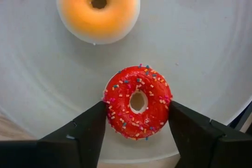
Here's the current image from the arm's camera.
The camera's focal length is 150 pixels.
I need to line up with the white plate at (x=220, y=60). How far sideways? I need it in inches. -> Right by 2.4 in
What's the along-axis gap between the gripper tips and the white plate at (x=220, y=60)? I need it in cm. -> 1.8 cm
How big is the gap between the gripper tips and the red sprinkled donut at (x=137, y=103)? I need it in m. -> 0.004 m
